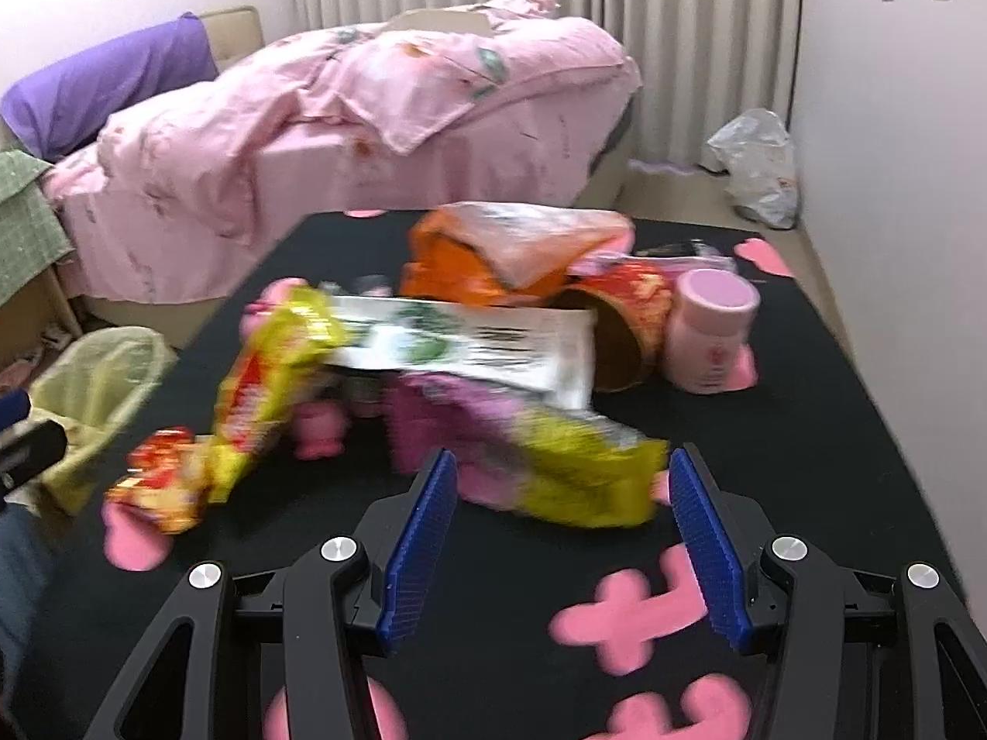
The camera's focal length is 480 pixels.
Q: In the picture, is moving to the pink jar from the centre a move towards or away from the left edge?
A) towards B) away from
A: B
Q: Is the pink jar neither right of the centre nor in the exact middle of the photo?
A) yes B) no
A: B
